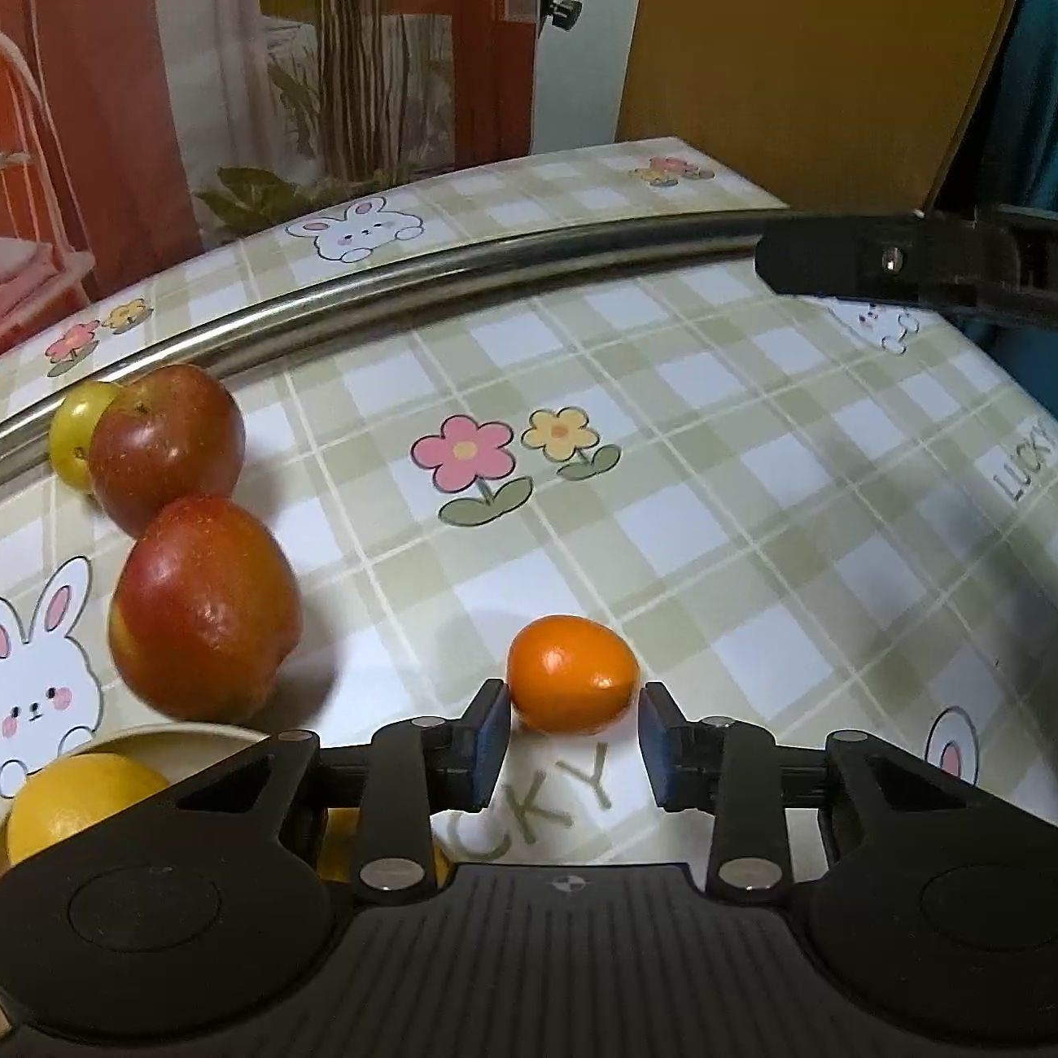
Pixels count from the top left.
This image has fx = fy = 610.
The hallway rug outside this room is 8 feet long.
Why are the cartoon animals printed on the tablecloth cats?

They're rabbits, not cats.

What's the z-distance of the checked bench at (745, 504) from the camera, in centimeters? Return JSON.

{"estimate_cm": 24.2}

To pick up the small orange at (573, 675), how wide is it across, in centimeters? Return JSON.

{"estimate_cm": 3.5}

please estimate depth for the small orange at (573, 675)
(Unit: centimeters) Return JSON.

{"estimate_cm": 15.2}

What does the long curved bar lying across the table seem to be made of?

It seems to be made of shiny metal.

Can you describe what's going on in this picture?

A black two-fingered gripper is reaching toward a small orange fruit on a table with a green and white checked cover. More fruit sits to the left, including reddish ones and a yellow one in a bowl. Behind the table are a patterned curtain and a brown panel.

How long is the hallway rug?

8 feet

